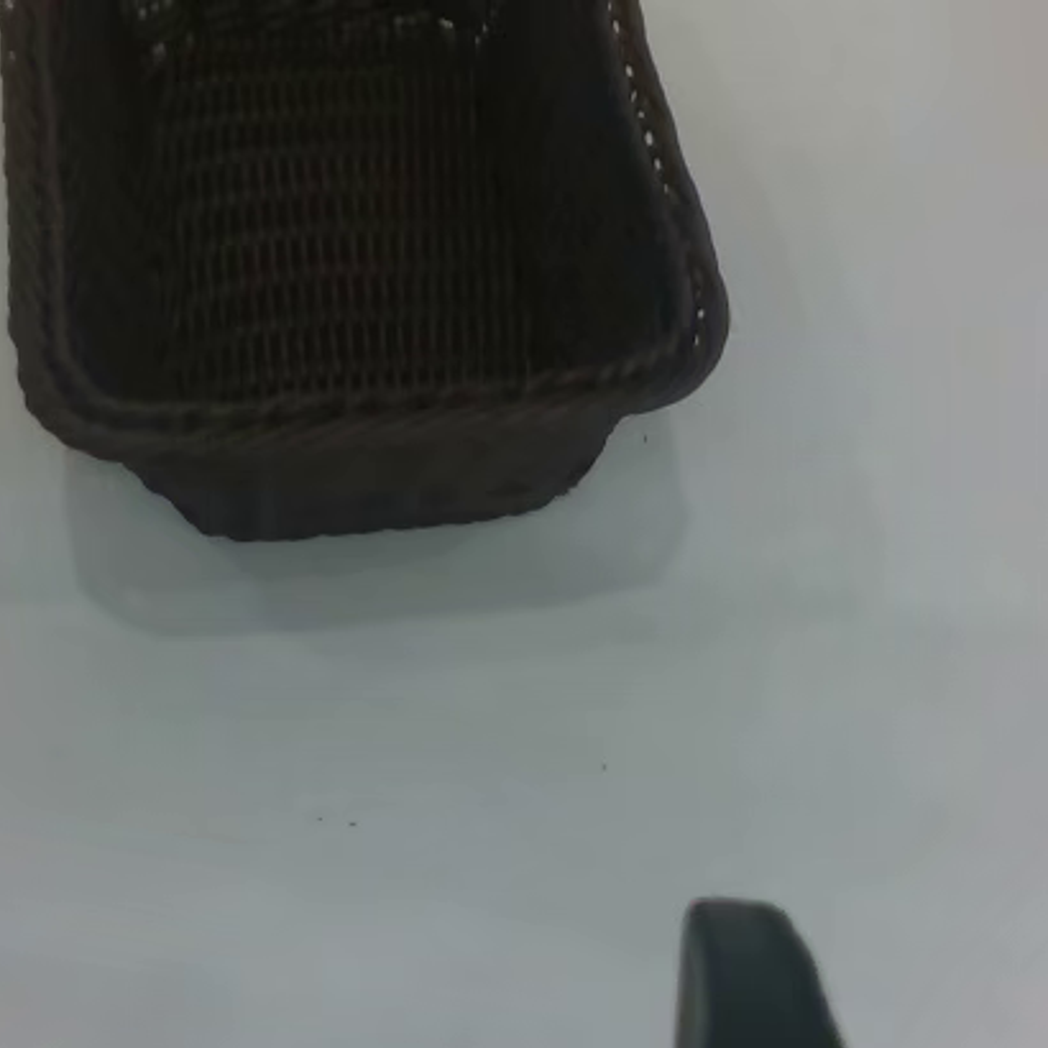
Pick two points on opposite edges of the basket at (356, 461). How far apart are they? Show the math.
Physical size ~ 19.1 cm
Edges: (8, 270), (719, 270)
Apparent size = 719 - 8 = 711 px
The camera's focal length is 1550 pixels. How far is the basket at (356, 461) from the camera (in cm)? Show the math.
Depth = focal length * physical size / apparent size = 1550 * 19.1 / 711 = 41.6 cm
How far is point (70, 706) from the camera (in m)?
0.47
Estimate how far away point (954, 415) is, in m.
0.55
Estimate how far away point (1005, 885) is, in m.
0.46
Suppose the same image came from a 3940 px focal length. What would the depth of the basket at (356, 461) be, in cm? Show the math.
Depth = focal length * physical size / apparent size = 3940 * 19.1 / 711 = 105.8 cm
